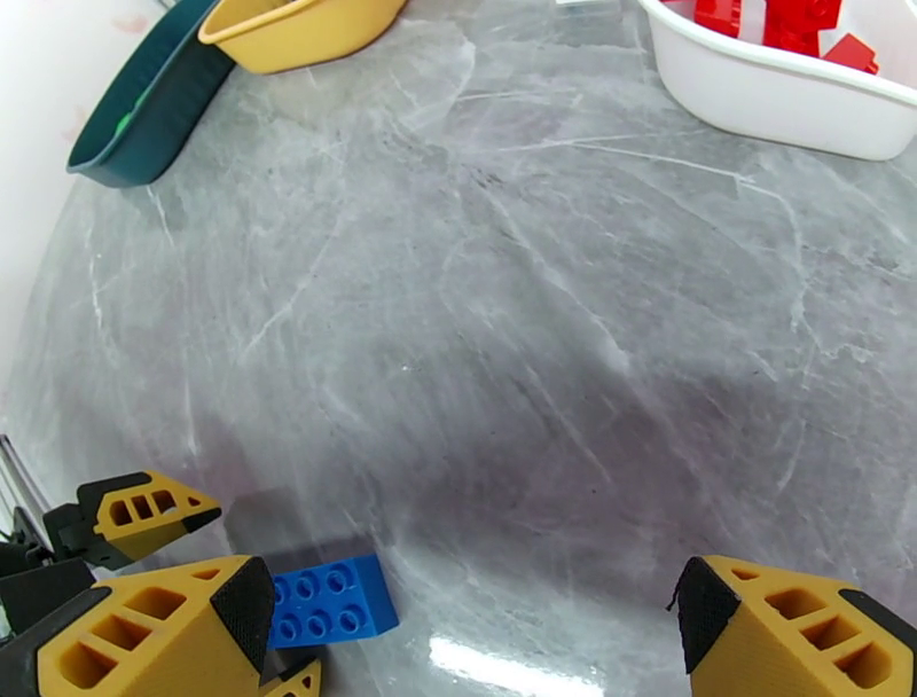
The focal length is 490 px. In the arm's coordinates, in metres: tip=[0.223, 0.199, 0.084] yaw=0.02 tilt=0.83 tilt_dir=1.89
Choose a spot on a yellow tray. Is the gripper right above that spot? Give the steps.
Yellow tray: pixel (265, 34)
Going straight down, the gripper lands at: (544, 550)
Error right in the picture ~ -0.148 m
Error up in the picture ~ 0.291 m
Picture right, in the arm's axes = (cos(yaw), sin(yaw)) = (cos(0.02), sin(0.02)) = (1.000, 0.020)
Picture up, in the arm's axes = (-sin(yaw), cos(yaw)) = (-0.020, 1.000)
Move = error right * picture right + error up * picture up = -0.148 * (1.000, 0.020) + 0.291 * (-0.020, 1.000) = (-0.154, 0.288) m
Goal = tip + move = (0.223, 0.199) + (-0.154, 0.288) = (0.069, 0.487) m
Distance to move = sqrt((-0.154)**2 + 0.288**2) = 0.327 m
Lined up (within 0.02 m)? 0.327 >= 0.02, so no
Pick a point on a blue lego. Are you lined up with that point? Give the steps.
Blue lego: pixel (338, 601)
Going straight down, the gripper lands at: (544, 550)
Error right in the picture ~ -0.074 m
Error up in the picture ~ -0.022 m
Picture right, in the arm's axes = (cos(yaw), sin(yaw)) = (cos(0.02), sin(0.02)) = (1.000, 0.020)
Picture up, in the arm's axes = (-sin(yaw), cos(yaw)) = (-0.020, 1.000)
Move = error right * picture right + error up * picture up = -0.074 * (1.000, 0.020) + (-0.022) * (-0.020, 1.000) = (-0.074, -0.023) m
Goal = tip + move = (0.223, 0.199) + (-0.074, -0.023) = (0.149, 0.176) m
Distance to move = sqrt((-0.074)**2 + (-0.023)**2) = 0.077 m
Lined up (within 0.02 m)? 0.077 >= 0.02, so no
